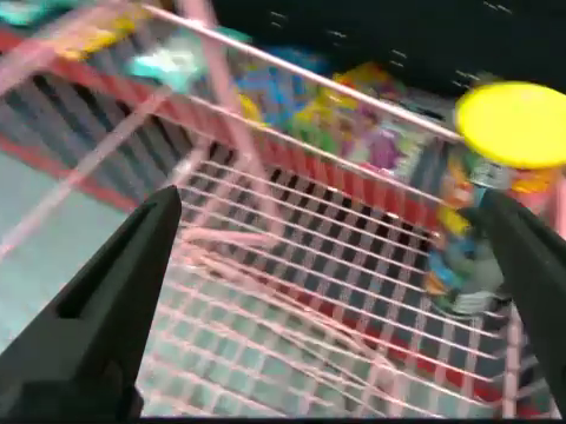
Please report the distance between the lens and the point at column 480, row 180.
22.9 cm
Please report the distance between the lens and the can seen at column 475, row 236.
26.5 cm
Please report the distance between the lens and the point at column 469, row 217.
25.7 cm
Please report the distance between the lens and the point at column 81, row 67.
71.9 cm
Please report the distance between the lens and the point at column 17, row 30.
82.6 cm
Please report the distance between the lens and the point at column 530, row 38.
59.0 cm
